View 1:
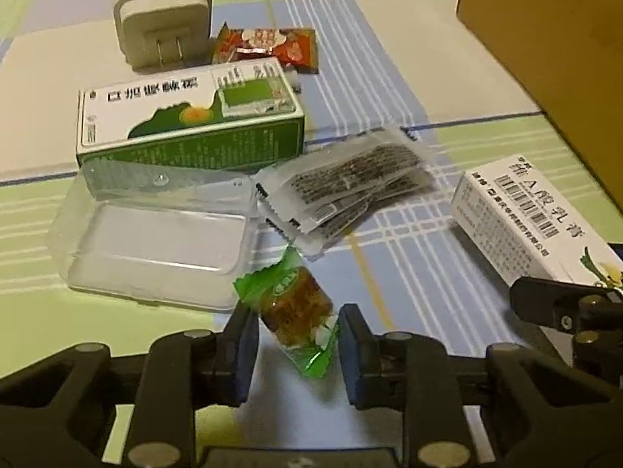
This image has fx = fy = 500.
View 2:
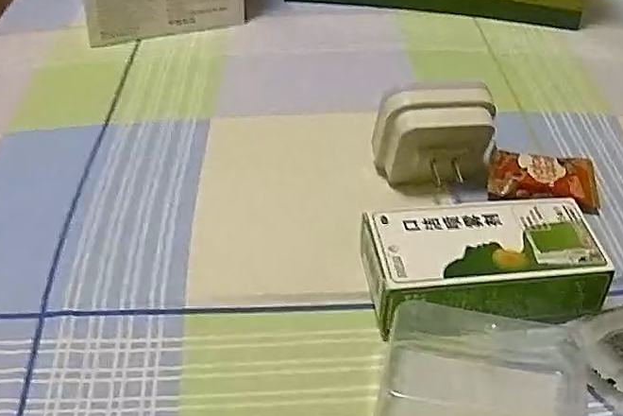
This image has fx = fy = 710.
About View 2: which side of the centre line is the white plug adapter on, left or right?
Right.

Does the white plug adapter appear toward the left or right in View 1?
Left.

